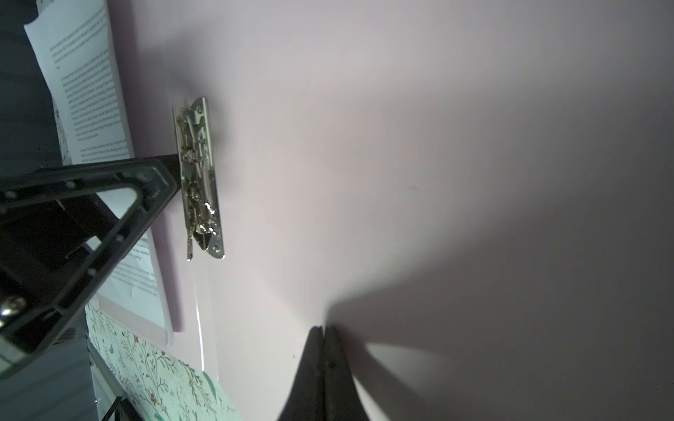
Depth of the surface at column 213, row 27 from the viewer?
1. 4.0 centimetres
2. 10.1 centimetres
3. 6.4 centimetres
2. 10.1 centimetres
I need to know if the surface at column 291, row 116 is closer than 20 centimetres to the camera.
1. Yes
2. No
1. Yes
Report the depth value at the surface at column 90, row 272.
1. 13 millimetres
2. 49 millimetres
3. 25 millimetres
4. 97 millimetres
4. 97 millimetres
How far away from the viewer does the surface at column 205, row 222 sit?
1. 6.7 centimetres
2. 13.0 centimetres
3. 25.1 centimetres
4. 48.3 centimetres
2. 13.0 centimetres
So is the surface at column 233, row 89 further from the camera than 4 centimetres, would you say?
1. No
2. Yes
2. Yes
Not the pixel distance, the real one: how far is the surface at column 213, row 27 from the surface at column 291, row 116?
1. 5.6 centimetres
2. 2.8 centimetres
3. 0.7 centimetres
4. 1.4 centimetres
1. 5.6 centimetres
